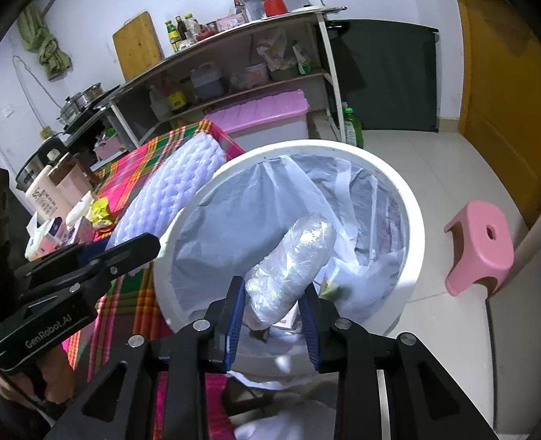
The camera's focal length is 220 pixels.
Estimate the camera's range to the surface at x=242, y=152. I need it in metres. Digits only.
0.49

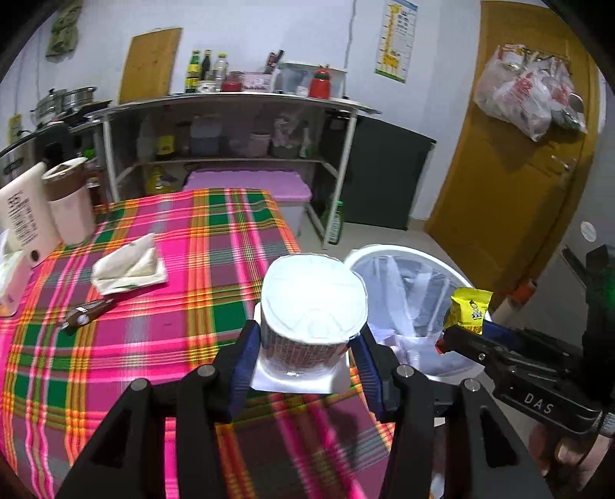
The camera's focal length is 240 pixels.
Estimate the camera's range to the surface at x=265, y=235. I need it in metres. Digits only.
0.35

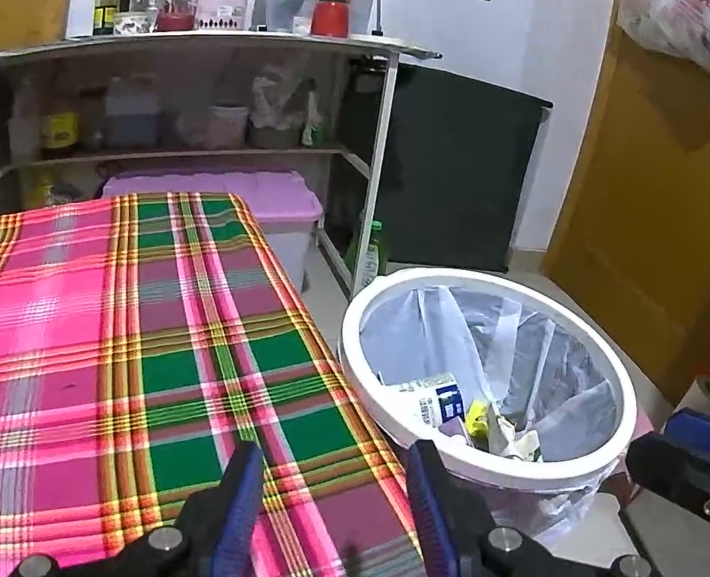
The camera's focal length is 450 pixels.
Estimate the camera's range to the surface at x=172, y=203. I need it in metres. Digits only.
0.49

